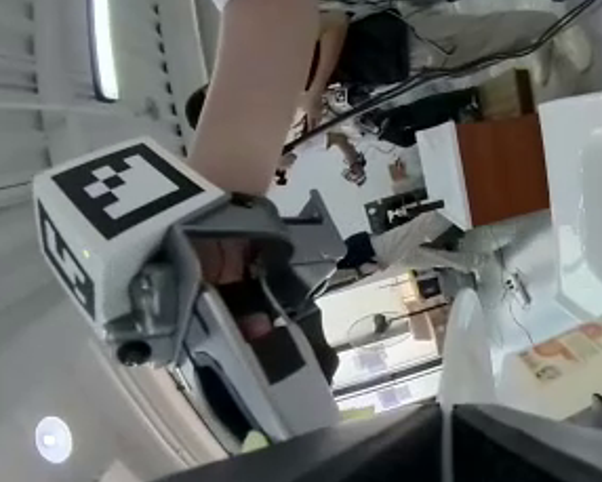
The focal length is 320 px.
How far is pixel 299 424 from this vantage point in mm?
126

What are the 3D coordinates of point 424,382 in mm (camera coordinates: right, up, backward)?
(1746, -2209, -4383)

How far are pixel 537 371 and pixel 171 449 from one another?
5.51m

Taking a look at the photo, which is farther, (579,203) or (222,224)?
(579,203)

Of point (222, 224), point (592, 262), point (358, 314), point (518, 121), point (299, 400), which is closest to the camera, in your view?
point (299, 400)

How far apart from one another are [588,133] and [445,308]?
10.979 ft

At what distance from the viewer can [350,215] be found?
351.7cm

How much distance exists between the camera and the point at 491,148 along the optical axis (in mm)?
963

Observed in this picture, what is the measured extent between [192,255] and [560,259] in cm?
59.3

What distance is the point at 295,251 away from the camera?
19.0 cm

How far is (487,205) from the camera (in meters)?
1.01

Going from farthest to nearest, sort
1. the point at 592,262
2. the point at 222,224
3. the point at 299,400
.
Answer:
1. the point at 592,262
2. the point at 222,224
3. the point at 299,400

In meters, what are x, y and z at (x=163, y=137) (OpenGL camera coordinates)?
(-1.525, 1.076, -3.563)

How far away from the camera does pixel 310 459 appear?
72mm

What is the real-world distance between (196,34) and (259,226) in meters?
4.65

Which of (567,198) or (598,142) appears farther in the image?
(567,198)

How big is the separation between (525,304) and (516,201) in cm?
101.2

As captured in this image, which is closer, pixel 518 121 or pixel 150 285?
pixel 150 285

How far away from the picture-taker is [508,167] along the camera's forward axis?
3.174 feet

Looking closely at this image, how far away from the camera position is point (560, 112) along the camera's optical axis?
0.35 metres

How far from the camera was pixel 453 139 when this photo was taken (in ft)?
3.21

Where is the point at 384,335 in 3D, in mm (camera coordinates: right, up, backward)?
(1090, -1334, -4258)

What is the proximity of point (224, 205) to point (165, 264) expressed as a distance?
0.130ft
